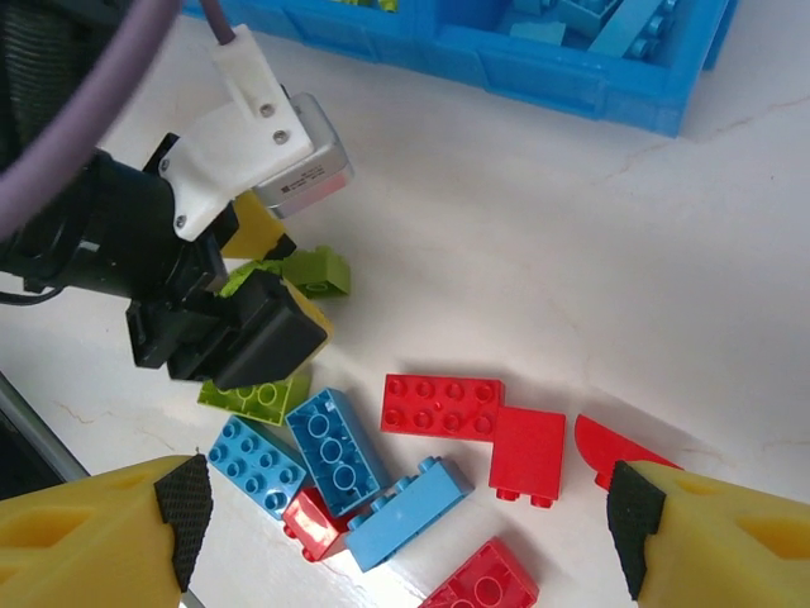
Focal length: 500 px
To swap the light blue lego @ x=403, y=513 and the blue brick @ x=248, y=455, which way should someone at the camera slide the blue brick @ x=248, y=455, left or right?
right
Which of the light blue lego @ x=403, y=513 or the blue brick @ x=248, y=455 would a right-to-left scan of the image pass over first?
the light blue lego
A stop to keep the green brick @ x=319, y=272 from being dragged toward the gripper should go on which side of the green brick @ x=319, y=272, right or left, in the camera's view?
right
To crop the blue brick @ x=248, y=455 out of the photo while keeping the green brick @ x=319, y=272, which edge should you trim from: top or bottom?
bottom
